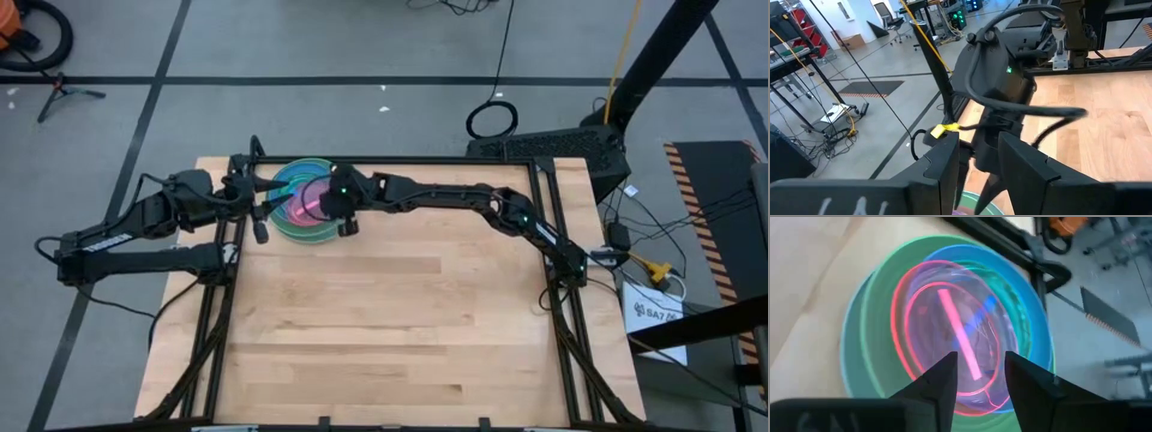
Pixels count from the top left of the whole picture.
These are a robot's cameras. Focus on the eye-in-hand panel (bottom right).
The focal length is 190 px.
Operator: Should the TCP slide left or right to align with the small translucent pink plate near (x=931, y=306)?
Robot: left
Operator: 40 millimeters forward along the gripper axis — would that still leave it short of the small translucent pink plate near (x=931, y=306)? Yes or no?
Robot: Yes.
